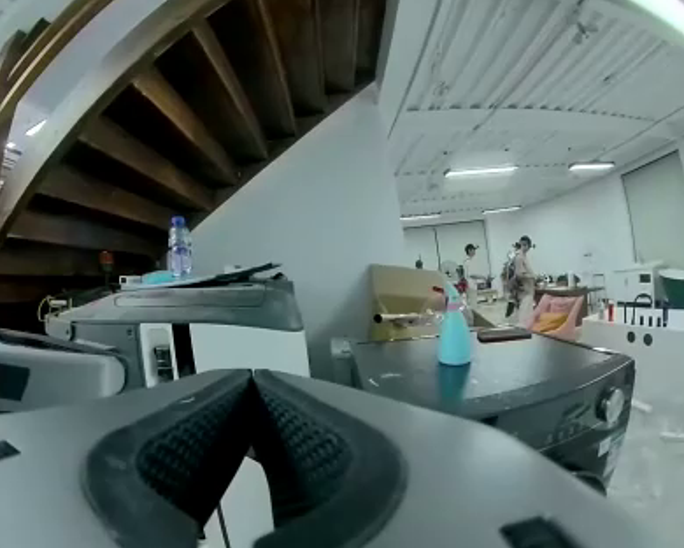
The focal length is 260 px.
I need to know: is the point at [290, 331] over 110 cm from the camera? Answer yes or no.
no

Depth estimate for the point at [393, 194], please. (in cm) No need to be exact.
196 cm

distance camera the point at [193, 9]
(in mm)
497 mm

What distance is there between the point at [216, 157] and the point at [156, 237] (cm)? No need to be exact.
84 cm

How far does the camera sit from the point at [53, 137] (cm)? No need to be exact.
47 cm

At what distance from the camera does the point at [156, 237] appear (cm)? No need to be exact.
163 cm

